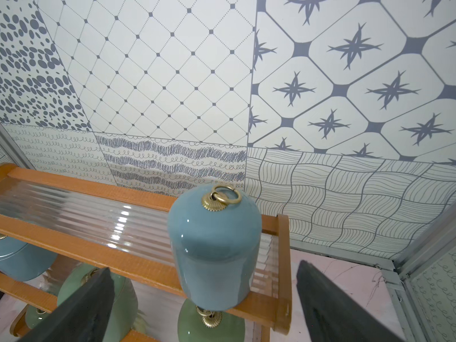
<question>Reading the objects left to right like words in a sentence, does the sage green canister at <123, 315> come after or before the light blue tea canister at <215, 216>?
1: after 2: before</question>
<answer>2</answer>
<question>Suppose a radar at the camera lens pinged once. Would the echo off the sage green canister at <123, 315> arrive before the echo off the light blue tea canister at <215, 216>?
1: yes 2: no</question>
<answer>2</answer>
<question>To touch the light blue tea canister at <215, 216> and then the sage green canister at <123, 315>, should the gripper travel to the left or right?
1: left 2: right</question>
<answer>1</answer>
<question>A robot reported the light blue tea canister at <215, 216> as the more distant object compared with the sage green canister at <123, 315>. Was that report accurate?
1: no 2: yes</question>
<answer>1</answer>
